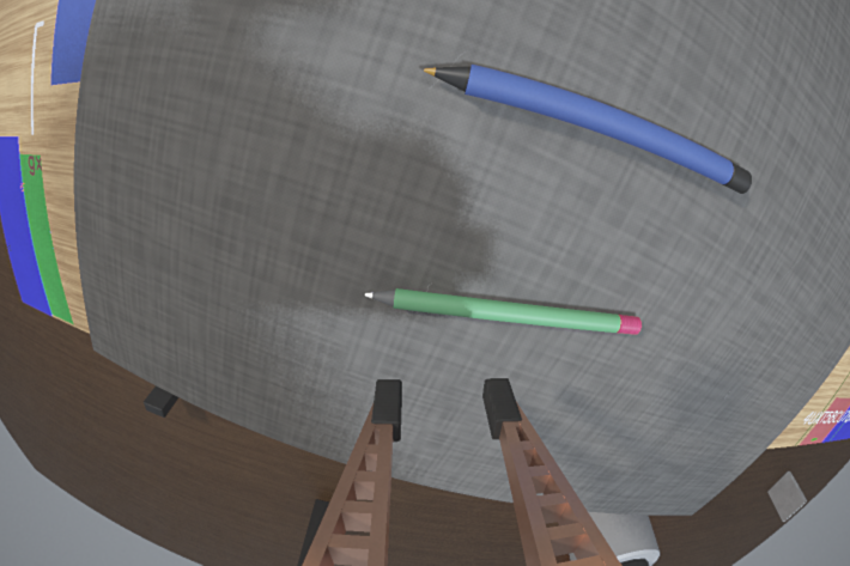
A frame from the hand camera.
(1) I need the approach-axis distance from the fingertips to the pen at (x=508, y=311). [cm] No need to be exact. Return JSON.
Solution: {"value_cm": 3}
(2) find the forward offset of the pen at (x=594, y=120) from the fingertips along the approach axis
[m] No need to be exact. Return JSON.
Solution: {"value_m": 0.02}
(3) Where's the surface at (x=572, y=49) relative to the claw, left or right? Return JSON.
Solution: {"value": "right"}
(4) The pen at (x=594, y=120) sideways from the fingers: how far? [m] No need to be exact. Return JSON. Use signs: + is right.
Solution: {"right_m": 0.05}
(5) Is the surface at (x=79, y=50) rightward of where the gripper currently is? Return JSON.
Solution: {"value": false}
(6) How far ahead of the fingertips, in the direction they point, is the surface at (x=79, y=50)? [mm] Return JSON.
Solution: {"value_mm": 48}
